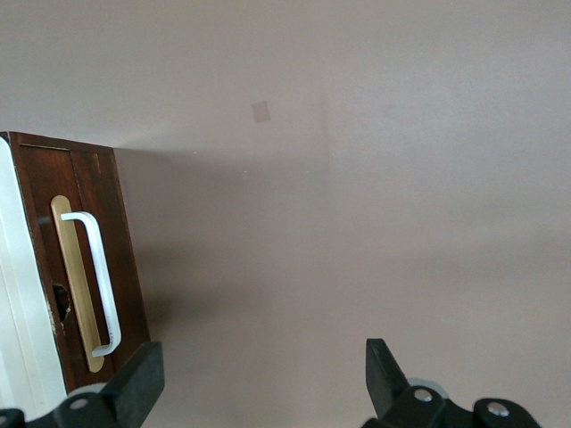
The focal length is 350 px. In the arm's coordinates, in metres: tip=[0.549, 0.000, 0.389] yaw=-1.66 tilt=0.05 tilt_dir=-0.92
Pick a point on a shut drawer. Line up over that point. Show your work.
Shut drawer: pixel (86, 267)
Spot straight below the gripper: (270, 218)
Gap right in the picture: about -0.210 m
Gap up in the picture: about -0.032 m
Picture right, in the arm's axes = (cos(yaw), sin(yaw)) = (cos(-1.66), sin(-1.66)) = (-0.089, -0.996)
Picture up, in the arm's axes = (-sin(yaw), cos(yaw)) = (0.996, -0.089)
Move = gap right * picture right + gap up * picture up = -0.210 * (-0.089, -0.996) + (-0.032) * (0.996, -0.089) = (-0.013, 0.212) m
Goal = tip + move = (0.549, 0.000) + (-0.013, 0.212) = (0.536, 0.212) m
Length of the move = sqrt((-0.013)^2 + 0.212^2) = 0.212 m
Already lined up (within 0.02 m)? 0.212 >= 0.02, so no
